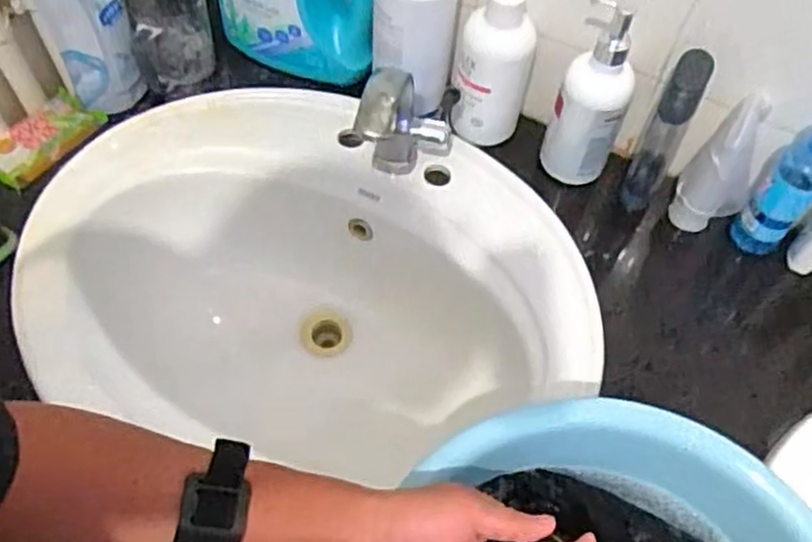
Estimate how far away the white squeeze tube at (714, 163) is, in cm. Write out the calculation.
Edge pixels: (767, 96), (685, 233)
Physical size ≈ 15.4 cm
Apparent size = √((767 - 685)² + (233 - 96)²) = 160 px
Focal length ≈ 750 px
Depth = focal length · physical size / apparent size = 750 · 15.4 / 160 = 72.2 cm
